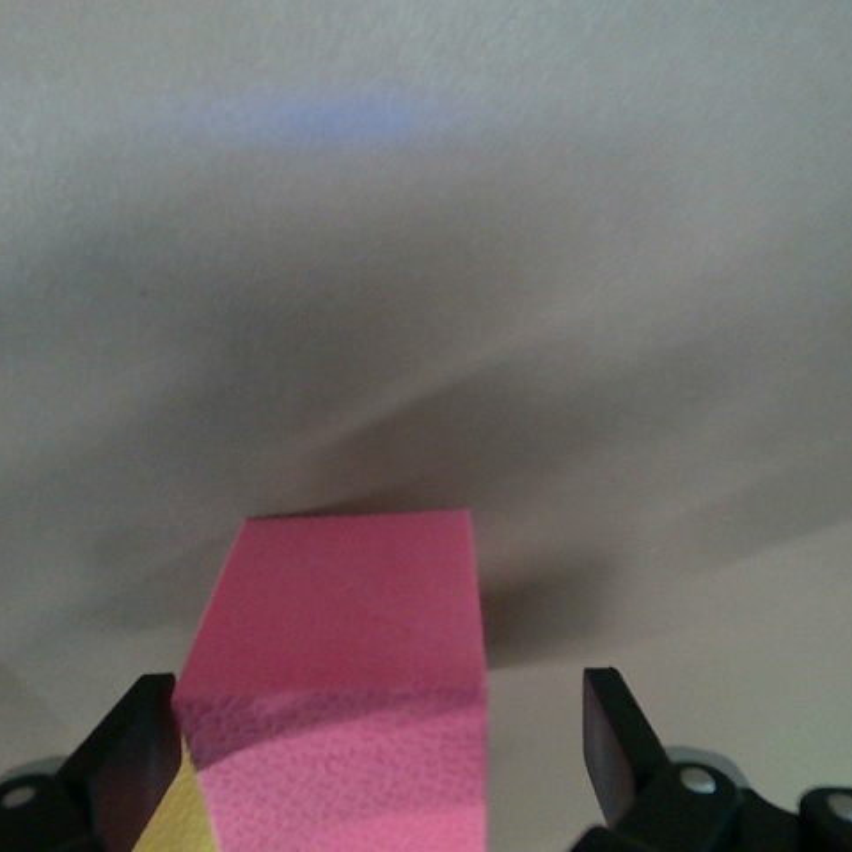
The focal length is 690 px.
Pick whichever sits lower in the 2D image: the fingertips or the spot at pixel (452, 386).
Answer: the fingertips
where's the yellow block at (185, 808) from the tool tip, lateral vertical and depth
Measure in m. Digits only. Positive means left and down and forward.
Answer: +0.055, +0.045, +0.016
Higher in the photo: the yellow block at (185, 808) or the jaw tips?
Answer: the jaw tips
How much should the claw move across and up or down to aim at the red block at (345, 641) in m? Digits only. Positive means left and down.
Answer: +0.006, -0.020
